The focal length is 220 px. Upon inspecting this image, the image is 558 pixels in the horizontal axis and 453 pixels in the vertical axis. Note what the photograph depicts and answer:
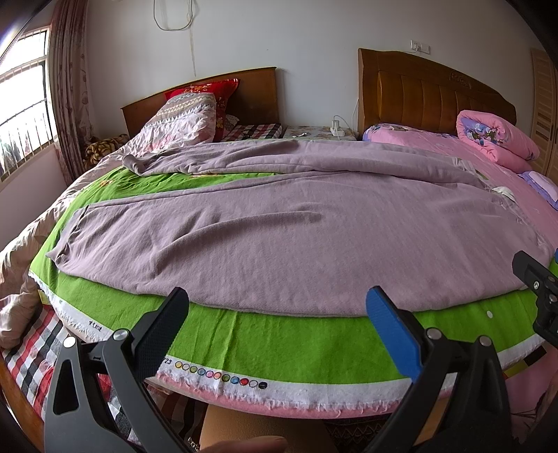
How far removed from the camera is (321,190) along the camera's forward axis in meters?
0.309

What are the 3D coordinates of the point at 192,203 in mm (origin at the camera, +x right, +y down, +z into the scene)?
(-126, -40, 305)

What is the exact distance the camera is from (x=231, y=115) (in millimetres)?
1416

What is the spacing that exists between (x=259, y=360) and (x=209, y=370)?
0.125 ft

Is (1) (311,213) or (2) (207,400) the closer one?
(2) (207,400)

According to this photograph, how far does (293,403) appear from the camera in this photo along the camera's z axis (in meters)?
0.107

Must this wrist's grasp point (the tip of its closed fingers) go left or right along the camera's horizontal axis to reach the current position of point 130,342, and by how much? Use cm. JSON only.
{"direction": "left", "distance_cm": 5.5}

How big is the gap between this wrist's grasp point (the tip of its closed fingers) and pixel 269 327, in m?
0.048

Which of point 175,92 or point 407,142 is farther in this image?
point 175,92

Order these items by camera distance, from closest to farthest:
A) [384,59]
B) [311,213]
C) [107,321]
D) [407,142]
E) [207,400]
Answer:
[207,400], [107,321], [311,213], [407,142], [384,59]

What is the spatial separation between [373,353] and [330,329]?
0.131 feet

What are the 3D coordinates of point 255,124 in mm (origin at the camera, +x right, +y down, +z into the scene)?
(-158, -784, 1466)

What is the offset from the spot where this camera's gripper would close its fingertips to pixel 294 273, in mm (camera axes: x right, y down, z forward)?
(16, 4, 64)

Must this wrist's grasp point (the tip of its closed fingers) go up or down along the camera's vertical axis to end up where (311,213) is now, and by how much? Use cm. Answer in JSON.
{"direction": "up", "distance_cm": 5.5}

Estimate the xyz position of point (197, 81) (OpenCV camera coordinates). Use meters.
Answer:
(-0.619, -1.175, 1.318)

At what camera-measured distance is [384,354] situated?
125 mm

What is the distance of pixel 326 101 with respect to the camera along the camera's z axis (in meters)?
1.362

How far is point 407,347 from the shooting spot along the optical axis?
0.061m

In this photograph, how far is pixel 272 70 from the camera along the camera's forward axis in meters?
1.233

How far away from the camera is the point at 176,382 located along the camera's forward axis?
116 mm

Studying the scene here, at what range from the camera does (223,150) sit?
49.0 cm

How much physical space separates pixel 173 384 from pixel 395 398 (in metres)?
0.157

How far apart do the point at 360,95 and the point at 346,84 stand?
5.29 inches

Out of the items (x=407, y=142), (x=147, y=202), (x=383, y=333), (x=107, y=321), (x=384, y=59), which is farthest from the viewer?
(x=384, y=59)

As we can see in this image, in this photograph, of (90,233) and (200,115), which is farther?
(200,115)

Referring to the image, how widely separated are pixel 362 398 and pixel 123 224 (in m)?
0.367

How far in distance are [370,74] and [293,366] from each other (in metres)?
1.628
